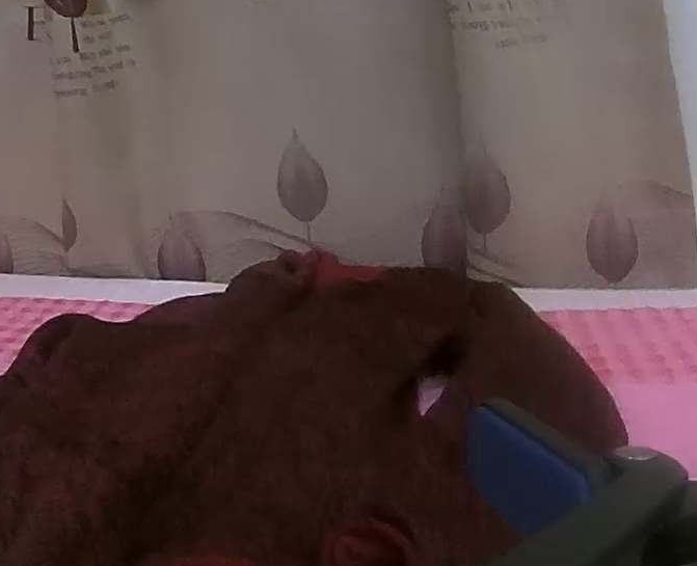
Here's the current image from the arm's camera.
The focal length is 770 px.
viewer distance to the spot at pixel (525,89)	67.2 cm
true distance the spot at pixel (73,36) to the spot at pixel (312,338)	46.1 cm
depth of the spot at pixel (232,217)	78.7 cm
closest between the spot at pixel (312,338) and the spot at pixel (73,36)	the spot at pixel (312,338)
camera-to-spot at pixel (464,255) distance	75.4 cm
